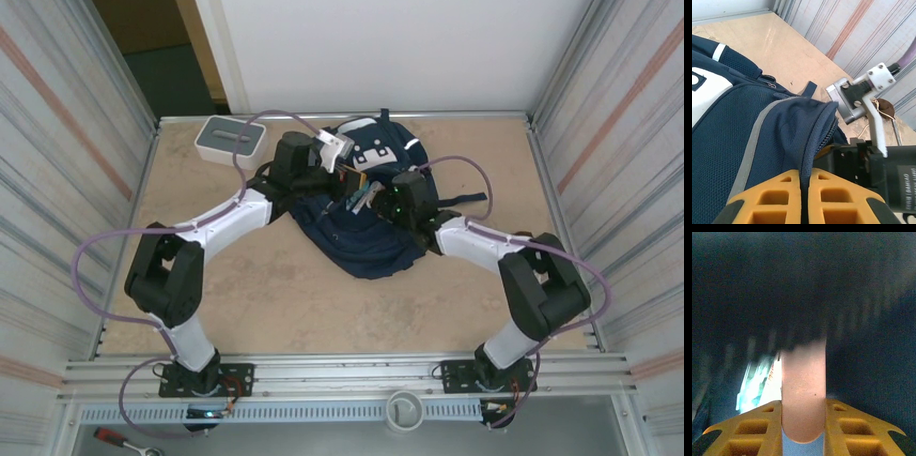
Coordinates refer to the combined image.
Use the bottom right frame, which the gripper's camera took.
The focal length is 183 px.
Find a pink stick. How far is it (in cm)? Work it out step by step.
Position in the image: (803, 381)
Opposite edges: (803, 345), (803, 443)
Apparent size = 443 - 345 = 98 px
True size ≈ 4.6 cm
Depth = focal length * true size / apparent size = 183 * 4.6 / 98 = 8.6 cm
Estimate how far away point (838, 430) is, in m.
0.066
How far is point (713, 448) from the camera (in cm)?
5.5
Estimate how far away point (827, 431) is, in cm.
7.4
